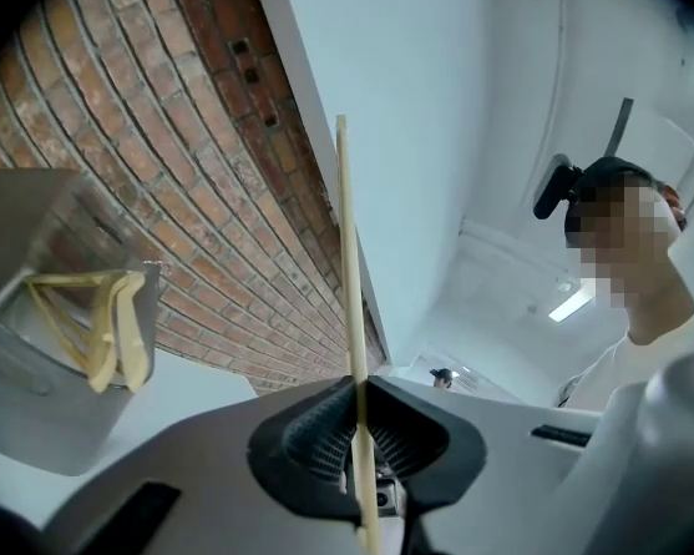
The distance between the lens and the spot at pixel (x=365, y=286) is nine hundred thirty millimetres.
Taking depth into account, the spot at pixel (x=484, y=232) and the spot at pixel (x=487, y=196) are four hundred twelve millimetres apart.
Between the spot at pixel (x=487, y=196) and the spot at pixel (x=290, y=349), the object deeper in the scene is the spot at pixel (x=487, y=196).
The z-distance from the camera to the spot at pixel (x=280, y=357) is eight hundred thirty-five millimetres.
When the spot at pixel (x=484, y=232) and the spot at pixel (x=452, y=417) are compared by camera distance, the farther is the spot at pixel (x=484, y=232).
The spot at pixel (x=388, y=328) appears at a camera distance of one thousand four hundred forty millimetres.
